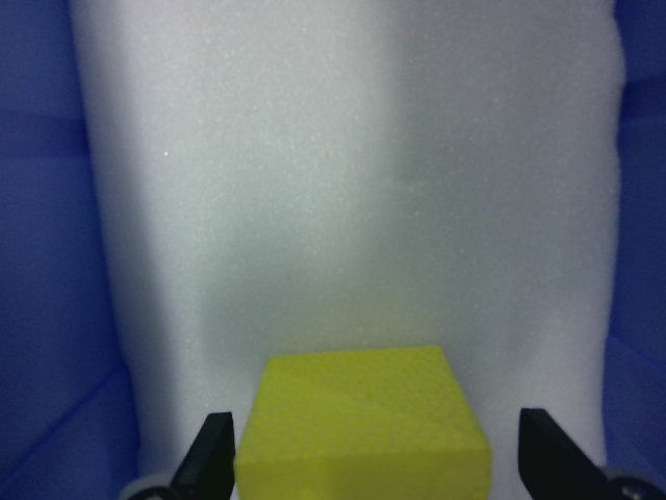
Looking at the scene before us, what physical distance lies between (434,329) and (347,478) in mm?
65

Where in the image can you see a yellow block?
(362, 425)

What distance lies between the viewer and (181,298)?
0.561 ft

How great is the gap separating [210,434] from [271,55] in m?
0.12

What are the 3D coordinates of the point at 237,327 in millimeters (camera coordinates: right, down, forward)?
(-36, 28, 173)

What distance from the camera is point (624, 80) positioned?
154 mm

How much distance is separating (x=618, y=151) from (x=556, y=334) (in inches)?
2.60

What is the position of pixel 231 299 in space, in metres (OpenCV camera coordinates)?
(-0.037, 0.017, 0.171)

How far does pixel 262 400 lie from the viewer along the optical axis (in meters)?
0.15

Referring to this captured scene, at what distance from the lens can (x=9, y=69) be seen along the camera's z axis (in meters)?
0.13

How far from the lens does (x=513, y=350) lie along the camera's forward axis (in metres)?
0.17

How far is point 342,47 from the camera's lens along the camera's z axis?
15.6cm

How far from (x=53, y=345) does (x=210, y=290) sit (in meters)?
0.05

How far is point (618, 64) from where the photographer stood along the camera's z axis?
0.15m

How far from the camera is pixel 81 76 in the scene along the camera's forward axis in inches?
6.24

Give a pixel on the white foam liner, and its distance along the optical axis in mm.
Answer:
(342,177), 163 mm
